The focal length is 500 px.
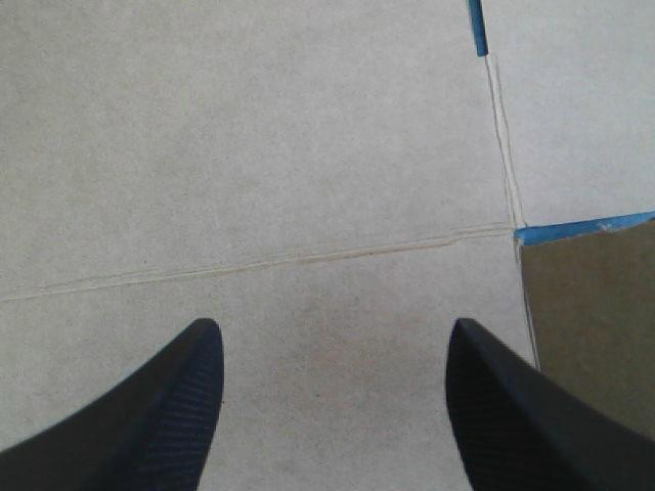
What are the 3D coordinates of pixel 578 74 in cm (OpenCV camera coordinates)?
(8.3, -4.9, 16.8)

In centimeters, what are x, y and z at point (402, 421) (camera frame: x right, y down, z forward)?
(2.7, 7.0, 17.8)

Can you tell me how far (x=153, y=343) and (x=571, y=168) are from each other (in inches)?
6.52

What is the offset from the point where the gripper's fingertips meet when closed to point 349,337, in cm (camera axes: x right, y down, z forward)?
(0.7, 0.9, 6.0)

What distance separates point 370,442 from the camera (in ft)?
0.590

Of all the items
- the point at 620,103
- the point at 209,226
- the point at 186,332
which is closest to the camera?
the point at 186,332

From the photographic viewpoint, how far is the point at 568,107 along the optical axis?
169mm

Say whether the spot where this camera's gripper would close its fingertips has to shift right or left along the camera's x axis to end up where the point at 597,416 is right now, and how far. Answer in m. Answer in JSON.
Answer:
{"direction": "right", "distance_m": 0.040}

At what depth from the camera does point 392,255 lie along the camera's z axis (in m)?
0.180

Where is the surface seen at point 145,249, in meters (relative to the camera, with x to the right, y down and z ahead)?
(-0.071, 0.011, 0.200)

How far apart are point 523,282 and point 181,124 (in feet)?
0.453

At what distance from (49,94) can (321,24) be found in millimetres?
115

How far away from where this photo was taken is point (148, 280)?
7.84 inches

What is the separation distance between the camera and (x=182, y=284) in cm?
19.6

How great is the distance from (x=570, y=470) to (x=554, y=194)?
12.1 centimetres

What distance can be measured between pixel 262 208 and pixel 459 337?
0.331 feet

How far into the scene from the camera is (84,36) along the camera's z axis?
0.676 ft

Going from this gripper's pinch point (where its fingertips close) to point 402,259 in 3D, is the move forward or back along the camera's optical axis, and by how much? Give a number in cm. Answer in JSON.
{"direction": "forward", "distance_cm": 5.7}

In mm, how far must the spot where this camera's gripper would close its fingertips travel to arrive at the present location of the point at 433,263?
68

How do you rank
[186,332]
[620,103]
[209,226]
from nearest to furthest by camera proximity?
[186,332], [620,103], [209,226]

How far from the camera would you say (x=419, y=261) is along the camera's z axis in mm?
178

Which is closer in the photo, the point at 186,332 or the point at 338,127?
the point at 186,332

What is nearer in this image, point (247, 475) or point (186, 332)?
point (186, 332)

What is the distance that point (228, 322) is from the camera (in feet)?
0.631

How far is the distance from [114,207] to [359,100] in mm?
105

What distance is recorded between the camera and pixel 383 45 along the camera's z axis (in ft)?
0.597
